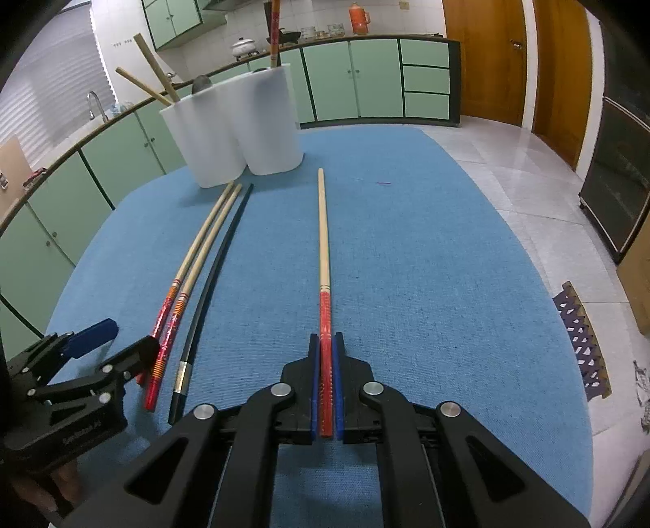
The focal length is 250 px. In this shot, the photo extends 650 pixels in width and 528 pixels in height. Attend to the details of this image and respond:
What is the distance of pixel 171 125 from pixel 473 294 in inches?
12.57

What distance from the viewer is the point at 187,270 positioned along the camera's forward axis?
182mm

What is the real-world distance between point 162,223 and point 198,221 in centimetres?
6.8

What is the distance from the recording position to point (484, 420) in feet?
0.28

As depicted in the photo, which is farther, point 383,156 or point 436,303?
point 383,156

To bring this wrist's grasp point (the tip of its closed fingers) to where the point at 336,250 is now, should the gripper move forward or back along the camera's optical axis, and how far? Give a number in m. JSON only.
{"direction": "forward", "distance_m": 0.038}

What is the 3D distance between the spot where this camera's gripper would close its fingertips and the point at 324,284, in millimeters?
36

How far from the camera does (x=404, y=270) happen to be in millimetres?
148

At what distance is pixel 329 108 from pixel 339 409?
6.999ft

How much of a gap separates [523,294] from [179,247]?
0.28m

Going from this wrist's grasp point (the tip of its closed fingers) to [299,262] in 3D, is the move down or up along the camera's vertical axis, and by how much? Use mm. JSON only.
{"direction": "up", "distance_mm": 46}

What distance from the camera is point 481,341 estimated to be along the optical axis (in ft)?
0.36

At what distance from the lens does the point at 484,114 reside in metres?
1.73

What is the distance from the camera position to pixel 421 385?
10.3cm

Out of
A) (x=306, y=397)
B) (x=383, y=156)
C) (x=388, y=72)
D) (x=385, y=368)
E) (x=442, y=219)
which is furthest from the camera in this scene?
(x=388, y=72)

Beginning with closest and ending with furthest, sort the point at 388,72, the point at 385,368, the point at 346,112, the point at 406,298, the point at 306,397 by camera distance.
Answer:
the point at 306,397 → the point at 385,368 → the point at 406,298 → the point at 388,72 → the point at 346,112

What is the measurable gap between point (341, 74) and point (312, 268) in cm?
197.5

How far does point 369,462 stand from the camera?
0.279 feet

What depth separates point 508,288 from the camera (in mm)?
125

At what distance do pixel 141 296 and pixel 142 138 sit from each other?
5.491 feet

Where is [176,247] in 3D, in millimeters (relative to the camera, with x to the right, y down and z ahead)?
(-142, -27, 207)

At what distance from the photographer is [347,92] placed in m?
1.54

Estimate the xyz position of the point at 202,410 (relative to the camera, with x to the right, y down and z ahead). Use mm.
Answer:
(-37, 41, 62)

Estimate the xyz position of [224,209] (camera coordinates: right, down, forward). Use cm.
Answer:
(-9.8, -6.5, 22.2)

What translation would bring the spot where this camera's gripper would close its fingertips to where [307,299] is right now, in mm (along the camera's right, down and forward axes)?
(-12, -23, 17)

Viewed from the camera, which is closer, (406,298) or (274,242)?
(406,298)
